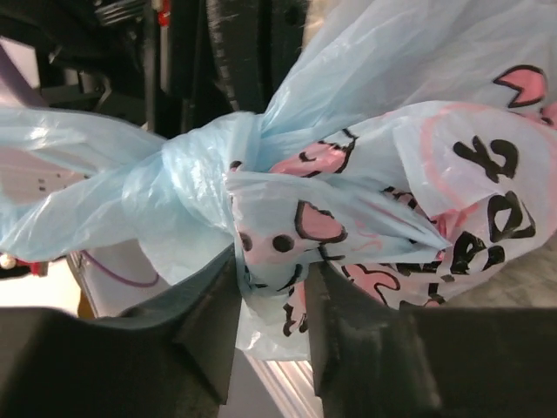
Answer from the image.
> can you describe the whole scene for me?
a thin, pale blue plastic bag with pink and black cartoon print is twisted and knotted, with two dark gripper fingers at the bottom of the view closing on it. behind it there's some black equipment, a thin purple cable and light-coloured surfaces.
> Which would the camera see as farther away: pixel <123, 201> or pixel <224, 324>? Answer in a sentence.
That would be pixel <123, 201>.
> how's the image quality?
a bit soft and grainy, but readable
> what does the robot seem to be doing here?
gripping a knotted plastic bag
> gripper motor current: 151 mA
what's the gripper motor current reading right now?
the gripper motor current is 151 mA.
